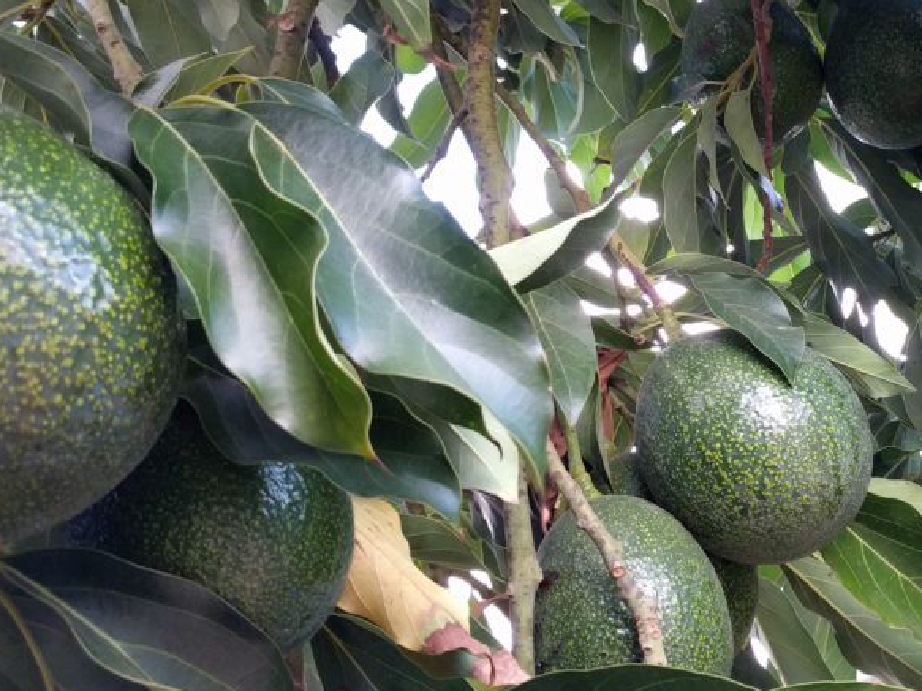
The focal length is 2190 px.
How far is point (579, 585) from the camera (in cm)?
83.5
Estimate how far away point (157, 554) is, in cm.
73.4
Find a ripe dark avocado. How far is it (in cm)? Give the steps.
Pixel: (230, 530)
Endpoints: (116, 489), (342, 571)
Apparent size = √((342 - 116)² + (571 - 489)²) = 240 px
Real size ≈ 8.1 cm
Depth = focal length · real size / apparent size = 2190 · 8.1 / 240 = 73.9 cm
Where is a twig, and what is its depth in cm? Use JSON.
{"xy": [489, 43], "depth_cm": 95.5}
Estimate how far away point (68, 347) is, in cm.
65.0
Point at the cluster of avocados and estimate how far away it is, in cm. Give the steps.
Pixel: (706, 503)
Endpoints: (562, 666), (829, 362)
Apparent size = √((829 - 562)² + (666 - 362)²) = 405 px
Real size ≈ 16.8 cm
Depth = focal length · real size / apparent size = 2190 · 16.8 / 405 = 90.8 cm
